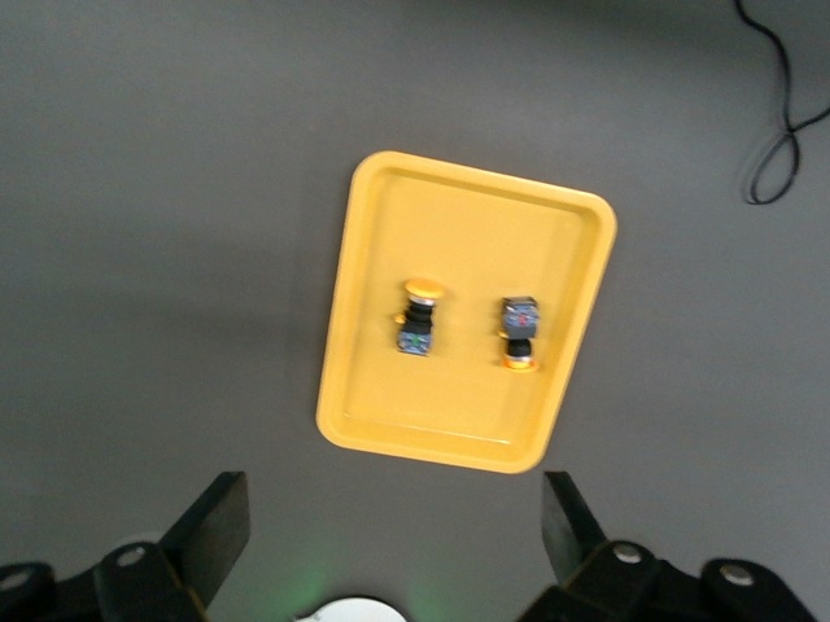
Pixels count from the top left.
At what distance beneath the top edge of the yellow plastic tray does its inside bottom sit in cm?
2.8 cm
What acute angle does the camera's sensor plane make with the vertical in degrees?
71 degrees
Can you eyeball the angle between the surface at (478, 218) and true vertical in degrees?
90 degrees
